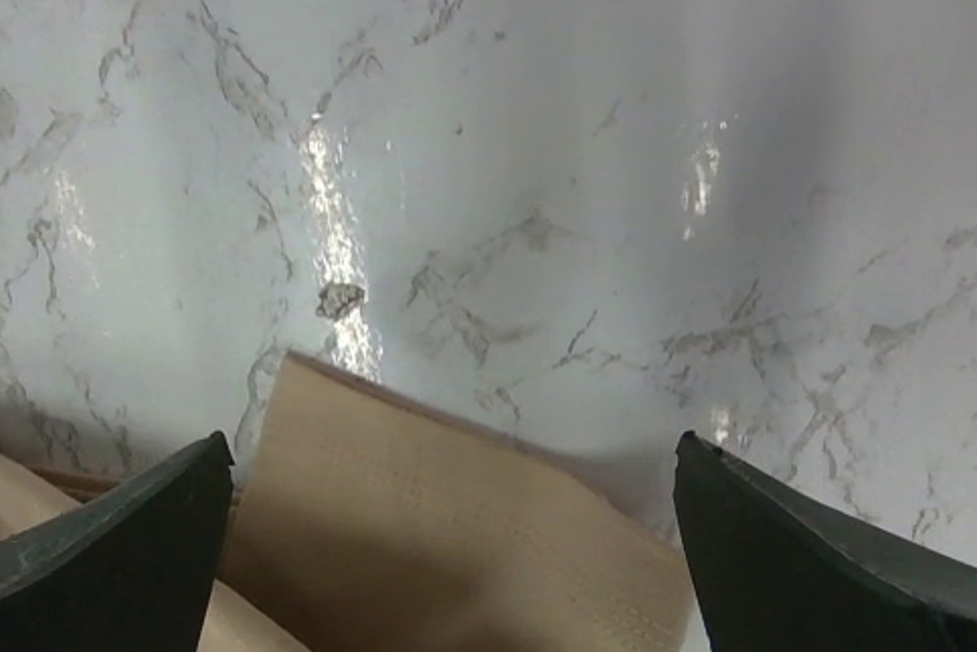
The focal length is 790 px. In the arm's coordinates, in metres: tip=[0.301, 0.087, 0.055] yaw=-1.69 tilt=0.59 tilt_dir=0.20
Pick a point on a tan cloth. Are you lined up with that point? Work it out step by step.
Tan cloth: pixel (443, 644)
Going straight down, the gripper lands at: (487, 381)
Error right in the picture ~ -0.011 m
Error up in the picture ~ -0.077 m
Picture right, in the arm's axes = (cos(yaw), sin(yaw)) = (cos(-1.69), sin(-1.69)) = (-0.119, -0.993)
Picture up, in the arm's axes = (-sin(yaw), cos(yaw)) = (0.993, -0.119)
Move = error right * picture right + error up * picture up = -0.011 * (-0.119, -0.993) + (-0.077) * (0.993, -0.119) = (-0.075, 0.020) m
Target = tip + move = (0.301, 0.087) + (-0.075, 0.020) = (0.226, 0.107) m
Distance to move = sqrt((-0.075)**2 + 0.020**2) = 0.078 m
Lined up (within 0.02 m)? 0.078 >= 0.02, so no
